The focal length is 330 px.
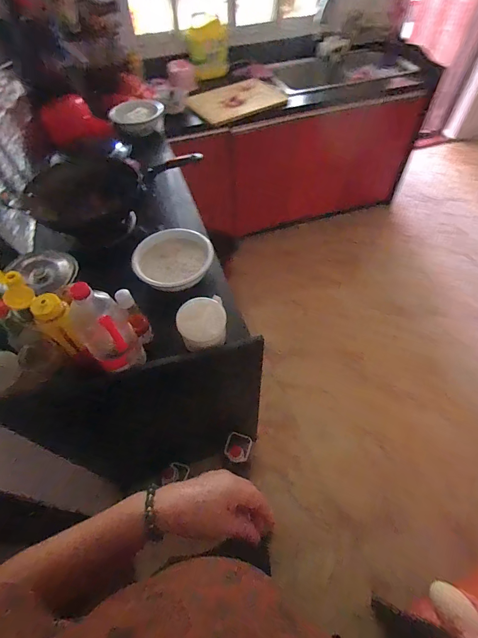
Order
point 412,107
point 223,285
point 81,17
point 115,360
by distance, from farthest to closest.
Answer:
point 412,107 > point 81,17 > point 223,285 > point 115,360

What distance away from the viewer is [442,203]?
94.51 inches

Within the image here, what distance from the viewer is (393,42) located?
1.921m

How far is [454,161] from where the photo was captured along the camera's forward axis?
231.9cm

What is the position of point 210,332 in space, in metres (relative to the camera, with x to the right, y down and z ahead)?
(-0.067, 0.032, 0.779)

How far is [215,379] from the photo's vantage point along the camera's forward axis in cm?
120.3

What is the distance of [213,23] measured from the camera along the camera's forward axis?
163.4cm

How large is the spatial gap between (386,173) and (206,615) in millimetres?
2389

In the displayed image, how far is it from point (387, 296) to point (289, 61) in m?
1.433

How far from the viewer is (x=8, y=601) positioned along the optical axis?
11.94 inches

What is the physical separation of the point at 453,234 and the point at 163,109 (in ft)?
6.739

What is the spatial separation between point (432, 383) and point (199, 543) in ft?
5.539

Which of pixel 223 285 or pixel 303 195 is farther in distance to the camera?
pixel 303 195

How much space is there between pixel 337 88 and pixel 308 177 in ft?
1.536

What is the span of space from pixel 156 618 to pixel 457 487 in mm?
1555

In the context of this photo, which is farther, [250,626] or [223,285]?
[223,285]

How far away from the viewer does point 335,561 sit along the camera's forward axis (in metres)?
1.281

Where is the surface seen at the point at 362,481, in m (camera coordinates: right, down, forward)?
(0.522, 0.687, 1.403)

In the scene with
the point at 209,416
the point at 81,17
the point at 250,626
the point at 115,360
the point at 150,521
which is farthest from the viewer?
the point at 81,17

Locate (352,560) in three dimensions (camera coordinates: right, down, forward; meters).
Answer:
(0.441, 0.934, 1.283)

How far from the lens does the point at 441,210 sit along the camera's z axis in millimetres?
2400

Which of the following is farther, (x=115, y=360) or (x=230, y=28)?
(x=230, y=28)

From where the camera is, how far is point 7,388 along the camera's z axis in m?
0.679
